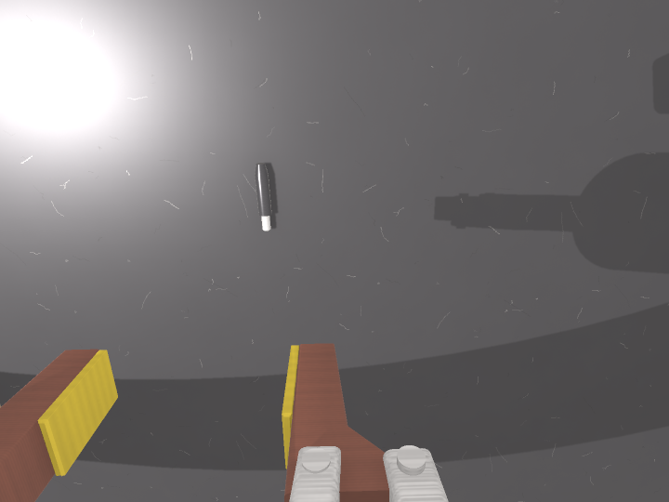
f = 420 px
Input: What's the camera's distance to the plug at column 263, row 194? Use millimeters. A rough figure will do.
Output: 271 mm.
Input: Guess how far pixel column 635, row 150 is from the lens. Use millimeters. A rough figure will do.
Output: 273 mm.
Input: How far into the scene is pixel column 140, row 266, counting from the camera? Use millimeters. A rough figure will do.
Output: 297 mm.
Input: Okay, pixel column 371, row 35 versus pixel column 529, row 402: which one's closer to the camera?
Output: Pixel column 371, row 35.
